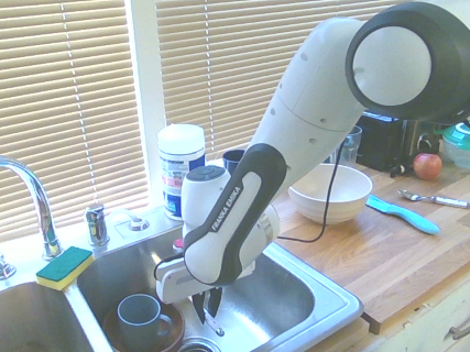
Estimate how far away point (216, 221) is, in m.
0.60
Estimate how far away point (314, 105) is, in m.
0.50
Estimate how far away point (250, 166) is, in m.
0.55
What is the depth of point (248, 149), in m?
0.56
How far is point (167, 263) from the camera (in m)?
0.78
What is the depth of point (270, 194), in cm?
54.7
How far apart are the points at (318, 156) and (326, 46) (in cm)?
13.9
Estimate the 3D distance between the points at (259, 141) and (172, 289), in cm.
37.8
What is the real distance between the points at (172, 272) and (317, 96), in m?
0.43
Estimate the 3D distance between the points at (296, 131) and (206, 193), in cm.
23.0
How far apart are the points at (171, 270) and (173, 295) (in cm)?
5.7
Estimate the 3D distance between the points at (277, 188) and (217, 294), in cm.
39.2
